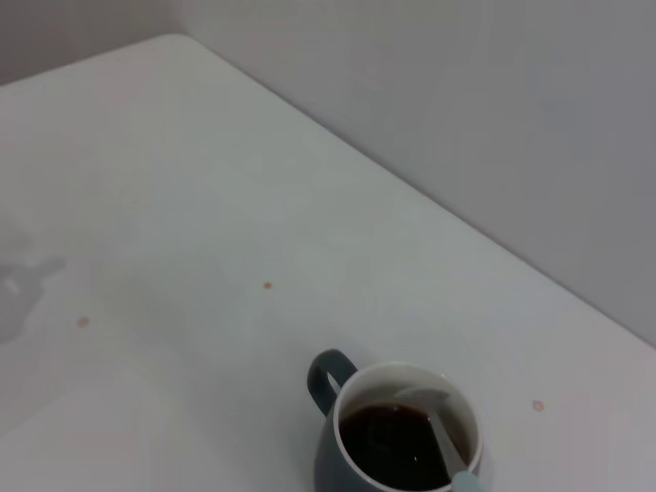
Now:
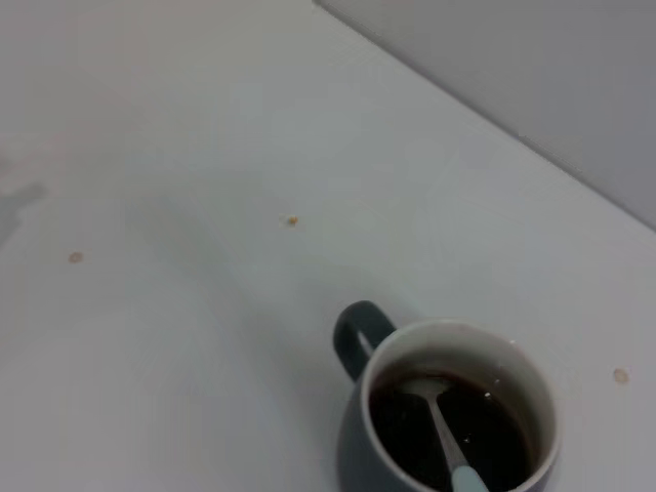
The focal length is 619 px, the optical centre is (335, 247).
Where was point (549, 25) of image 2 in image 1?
[470, 124]
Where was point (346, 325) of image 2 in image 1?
[318, 368]
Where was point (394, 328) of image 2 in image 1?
[356, 369]
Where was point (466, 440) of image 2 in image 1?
[415, 458]
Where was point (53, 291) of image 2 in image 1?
[66, 352]
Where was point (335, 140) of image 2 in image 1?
[301, 215]
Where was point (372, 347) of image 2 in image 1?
[339, 386]
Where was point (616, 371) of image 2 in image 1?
[535, 402]
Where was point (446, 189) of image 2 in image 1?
[394, 254]
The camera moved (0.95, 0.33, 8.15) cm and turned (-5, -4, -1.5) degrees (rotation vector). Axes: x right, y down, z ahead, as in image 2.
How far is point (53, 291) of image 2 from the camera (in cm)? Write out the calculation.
Match in image 1: (66, 352)
Lens distortion: small
Corrected for the turn = (66, 352) rotated by (5, 4, 1.5) degrees = (117, 289)
Shift in x = 117 − 53 = 64 px
Pixels from centre = 117 − 335 = -218 px
Depth = (focal length × move right − pixels from centre × move ahead) ÷ shift = (619 × 0.95 − (-218) × 8.15) ÷ 64 = (588.05 − (-1776.7)) ÷ 64 = 2364.75 ÷ 64 = 36.9 cm
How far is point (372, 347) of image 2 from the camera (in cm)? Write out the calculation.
Match in image 1: (339, 386)
Lens distortion: small
Corrected for the turn = (339, 386) rotated by (5, 4, 1.5) degrees = (379, 331)
Shift in y = 331 − 347 = -16 px
Pixels from centre = 331 − 247 = 84 px
Depth = (focal length × move down − pixels from centre × move ahead) ÷ shift = (619 × 0.33 − 84 × 8.15) ÷ (-16) = (204.27 − 684.6) ÷ (-16) = -480.33 ÷ (-16) = 30.0 cm
